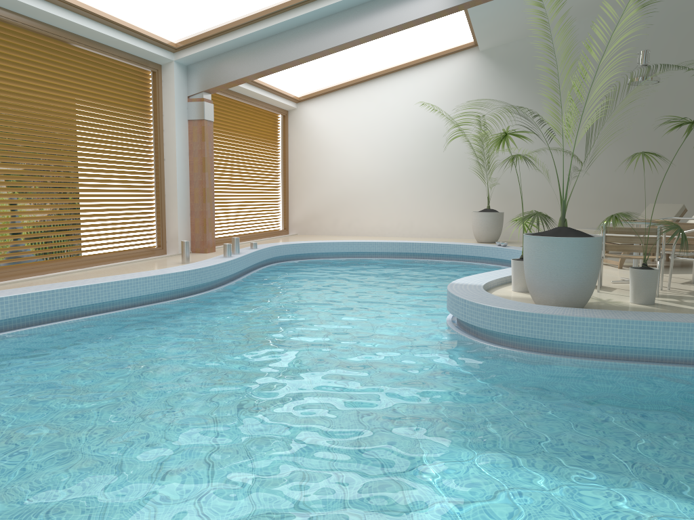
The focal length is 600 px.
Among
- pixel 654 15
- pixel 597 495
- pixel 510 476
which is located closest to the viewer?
pixel 597 495

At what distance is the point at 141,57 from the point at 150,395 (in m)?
6.80

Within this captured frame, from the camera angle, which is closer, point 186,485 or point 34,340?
point 186,485

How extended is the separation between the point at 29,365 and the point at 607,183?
38.5 feet

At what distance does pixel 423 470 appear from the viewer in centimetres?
272

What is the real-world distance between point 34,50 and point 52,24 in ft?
1.28

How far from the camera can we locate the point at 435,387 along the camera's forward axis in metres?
3.90

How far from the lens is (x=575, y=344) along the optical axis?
4.67m

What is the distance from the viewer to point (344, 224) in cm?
1447

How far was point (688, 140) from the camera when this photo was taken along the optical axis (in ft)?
40.2

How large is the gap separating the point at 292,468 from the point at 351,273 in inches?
271

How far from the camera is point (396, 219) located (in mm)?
14109

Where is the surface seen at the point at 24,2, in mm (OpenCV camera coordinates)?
(-3536, -2830, 6595)

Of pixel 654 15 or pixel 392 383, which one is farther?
pixel 654 15

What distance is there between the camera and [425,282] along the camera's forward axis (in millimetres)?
8592

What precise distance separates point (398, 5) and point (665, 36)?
671 cm

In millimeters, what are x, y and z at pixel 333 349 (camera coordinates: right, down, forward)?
(-112, 721, 4864)

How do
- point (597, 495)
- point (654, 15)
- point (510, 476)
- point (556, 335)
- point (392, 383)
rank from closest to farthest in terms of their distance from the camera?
point (597, 495), point (510, 476), point (392, 383), point (556, 335), point (654, 15)

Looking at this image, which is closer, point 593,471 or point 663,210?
point 593,471

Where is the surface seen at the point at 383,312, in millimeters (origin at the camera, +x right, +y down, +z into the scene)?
(393, 559, 6394)

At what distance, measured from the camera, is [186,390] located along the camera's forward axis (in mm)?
3822

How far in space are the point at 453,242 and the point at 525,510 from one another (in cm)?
938

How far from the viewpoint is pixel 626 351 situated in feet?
15.0
